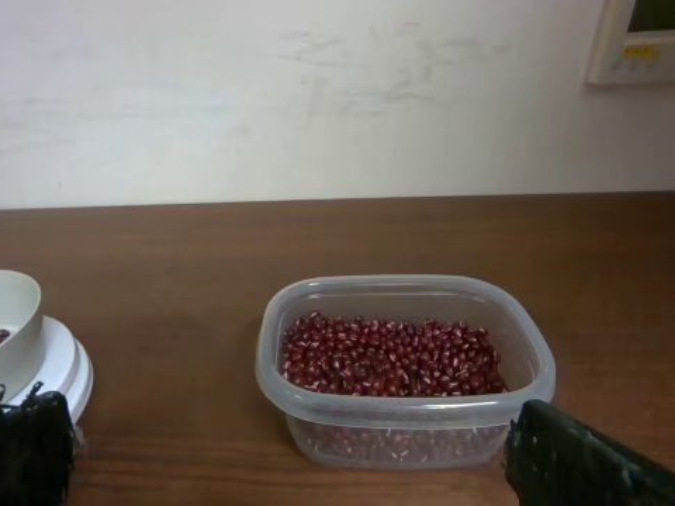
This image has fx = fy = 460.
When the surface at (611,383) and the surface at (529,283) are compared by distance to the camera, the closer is the surface at (611,383).
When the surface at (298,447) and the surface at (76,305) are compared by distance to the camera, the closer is the surface at (298,447).
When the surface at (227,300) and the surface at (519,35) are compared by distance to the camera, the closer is the surface at (227,300).
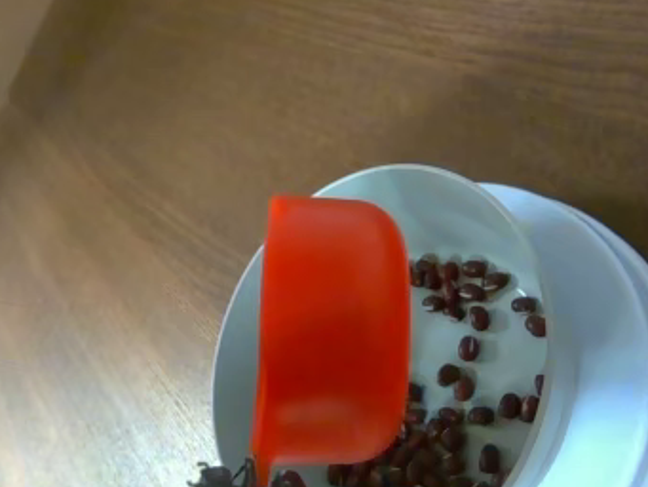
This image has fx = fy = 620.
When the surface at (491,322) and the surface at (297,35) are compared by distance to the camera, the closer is the surface at (491,322).
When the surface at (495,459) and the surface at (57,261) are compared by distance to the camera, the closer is the surface at (495,459).
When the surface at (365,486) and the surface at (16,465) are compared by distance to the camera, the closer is the surface at (365,486).
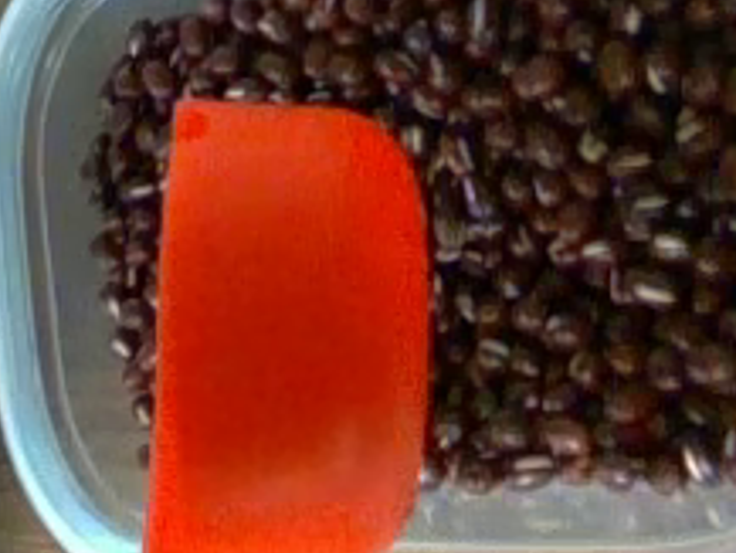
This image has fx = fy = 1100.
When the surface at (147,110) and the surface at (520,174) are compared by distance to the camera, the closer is the surface at (520,174).
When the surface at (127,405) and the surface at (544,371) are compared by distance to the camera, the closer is the surface at (544,371).
